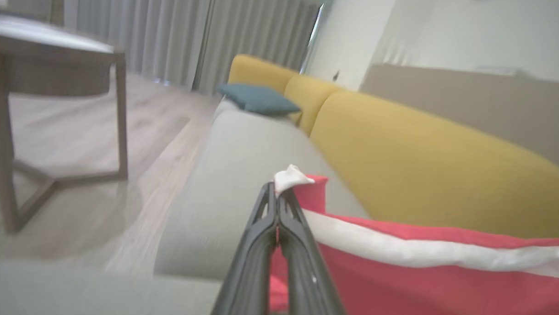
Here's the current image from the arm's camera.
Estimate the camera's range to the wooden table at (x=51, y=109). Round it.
Estimated at 1.40 m.
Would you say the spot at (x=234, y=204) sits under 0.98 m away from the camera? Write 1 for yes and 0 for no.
1
